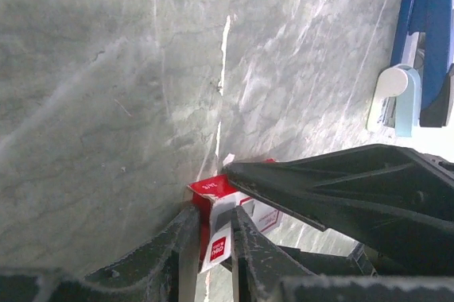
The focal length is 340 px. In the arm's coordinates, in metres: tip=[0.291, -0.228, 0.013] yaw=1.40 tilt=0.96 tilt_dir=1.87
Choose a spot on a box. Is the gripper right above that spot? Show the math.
Box: pixel (217, 240)
Where the gripper would land: (214, 210)
Gap right in the picture ≈ -0.003 m
Gap up in the picture ≈ -0.014 m
Picture right, in the arm's axes = (cos(yaw), sin(yaw)) = (cos(1.40), sin(1.40)) = (0.170, 0.985)
Picture up, in the arm's axes = (-sin(yaw), cos(yaw)) = (-0.985, 0.170)
Move = gap right × picture right + gap up × picture up = -0.003 × (0.170, 0.985) + (-0.014) × (-0.985, 0.170) = (0.013, -0.005) m
Target = tip + move = (0.291, -0.228) + (0.013, -0.005) = (0.304, -0.233) m
Length of the move = √(0.013² + (-0.005)²) = 0.014 m
Lined up (within 0.02 m)? 0.014 < 0.02, so yes
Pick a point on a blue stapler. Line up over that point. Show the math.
Blue stapler: pixel (431, 44)
Where the gripper would land: (214, 210)
Gap right in the picture ≈ 0.273 m
Gap up in the picture ≈ 0.040 m
Picture right, in the arm's axes = (cos(yaw), sin(yaw)) = (cos(1.40), sin(1.40)) = (0.170, 0.985)
Picture up, in the arm's axes = (-sin(yaw), cos(yaw)) = (-0.985, 0.170)
Move = gap right × picture right + gap up × picture up = 0.273 × (0.170, 0.985) + 0.040 × (-0.985, 0.170) = (0.007, 0.276) m
Target = tip + move = (0.291, -0.228) + (0.007, 0.276) = (0.298, 0.048) m
Length of the move = √(0.007² + 0.276²) = 0.276 m
Lined up to begin with (within 0.02 m)? 0.276 ≥ 0.02, so no
